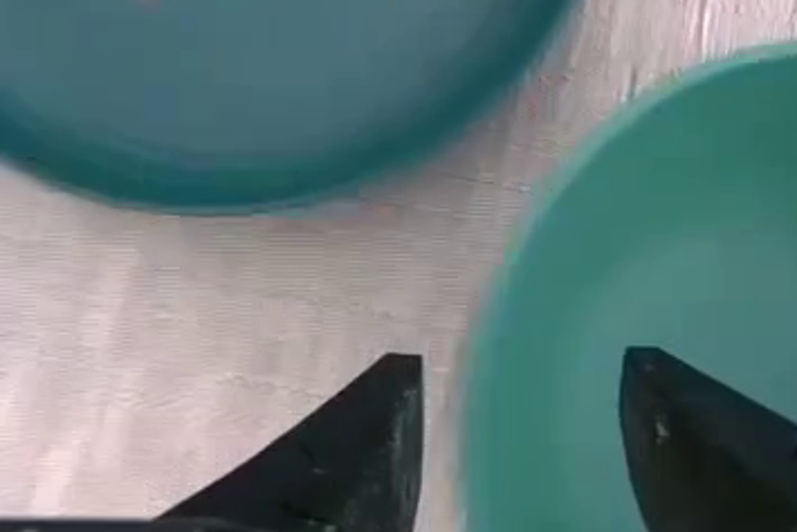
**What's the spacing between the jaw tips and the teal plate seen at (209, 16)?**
15.9 cm in a straight line.

